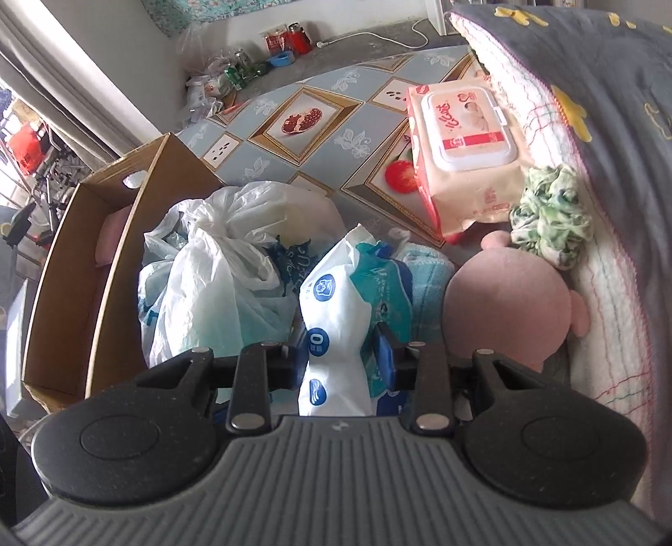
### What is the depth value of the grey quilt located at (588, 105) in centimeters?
~22.0 cm

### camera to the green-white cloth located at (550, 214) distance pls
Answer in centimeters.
~18.3 cm

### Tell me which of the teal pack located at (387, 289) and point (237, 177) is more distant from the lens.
Point (237, 177)

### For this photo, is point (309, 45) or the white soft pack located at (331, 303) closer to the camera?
The white soft pack located at (331, 303)

